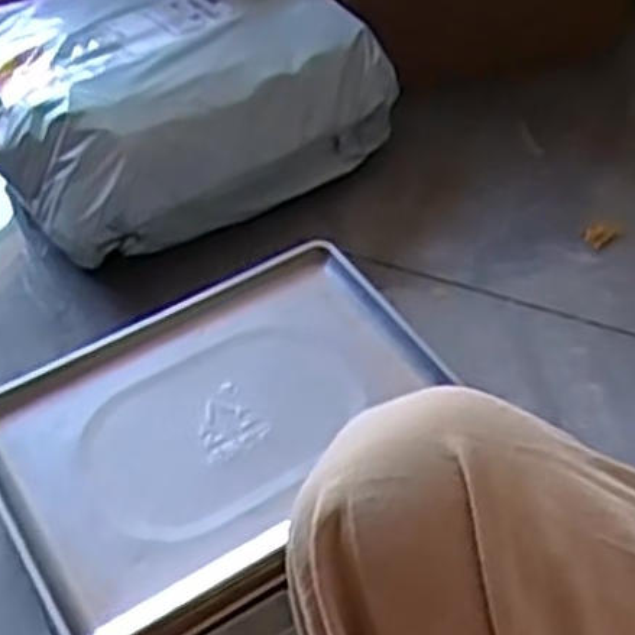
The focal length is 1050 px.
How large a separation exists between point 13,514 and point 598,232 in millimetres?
593

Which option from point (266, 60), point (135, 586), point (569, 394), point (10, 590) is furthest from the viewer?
point (266, 60)

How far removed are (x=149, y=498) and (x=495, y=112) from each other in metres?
0.60

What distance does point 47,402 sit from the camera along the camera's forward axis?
0.82 meters

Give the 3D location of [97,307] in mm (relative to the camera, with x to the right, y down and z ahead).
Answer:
(-213, -10, 1045)

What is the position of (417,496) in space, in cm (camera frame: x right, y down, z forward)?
(3.6, 6.4, 37.7)

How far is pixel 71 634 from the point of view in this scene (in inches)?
27.31

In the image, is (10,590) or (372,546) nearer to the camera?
(372,546)

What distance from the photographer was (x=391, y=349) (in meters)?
0.81

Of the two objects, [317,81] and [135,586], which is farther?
[317,81]

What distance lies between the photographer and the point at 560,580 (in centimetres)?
36.9

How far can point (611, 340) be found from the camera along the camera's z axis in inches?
36.73

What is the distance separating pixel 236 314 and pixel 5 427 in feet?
0.64

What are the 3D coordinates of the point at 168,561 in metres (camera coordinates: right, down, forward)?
(-0.100, 0.165, 0.721)

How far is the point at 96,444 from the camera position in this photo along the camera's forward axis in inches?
31.50

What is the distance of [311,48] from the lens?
1055 millimetres

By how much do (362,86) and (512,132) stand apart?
0.555 feet

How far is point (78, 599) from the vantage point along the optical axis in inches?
27.94

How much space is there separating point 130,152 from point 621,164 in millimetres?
493

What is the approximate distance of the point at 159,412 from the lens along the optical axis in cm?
81.8

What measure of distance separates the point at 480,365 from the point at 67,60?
1.585 feet

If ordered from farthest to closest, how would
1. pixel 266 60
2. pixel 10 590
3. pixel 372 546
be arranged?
pixel 266 60 > pixel 10 590 > pixel 372 546

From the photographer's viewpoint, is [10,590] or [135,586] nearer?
[135,586]
